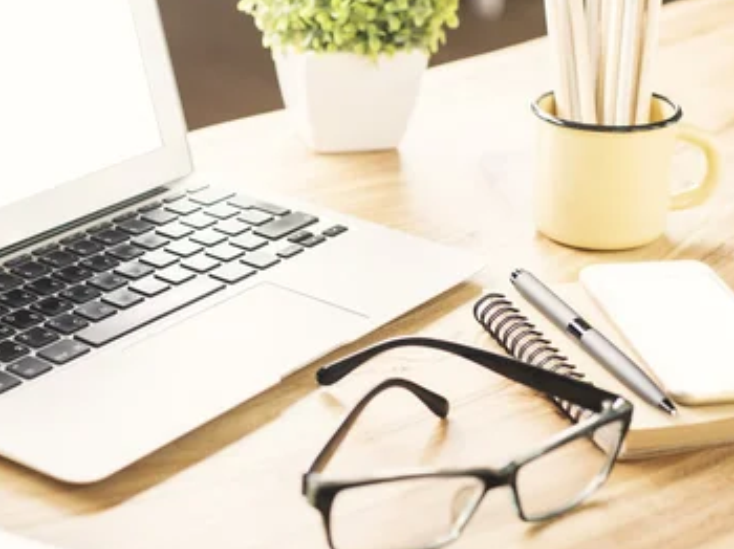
Q1. For a two-finger grasp, how wide is the silver pen at (590, 340) in inches? Just the number.
A1. 0.4

Q2. Quick question, how long is the eyeglasses at (458, 493) in inches? Just the number.
A2. 5.4

Q3. Tell me the distance from the camera to the pencil at (651, 30). Use inches. Just the number.
A3. 42.3

Q4. how long the yellow enamel mug at (613, 177) is in inches? Just the number.
A4. 3.8

Q5. Looking at this photo, what's the depth of the eyeglasses at (458, 493) in inches? Just the number.
A5. 35.1

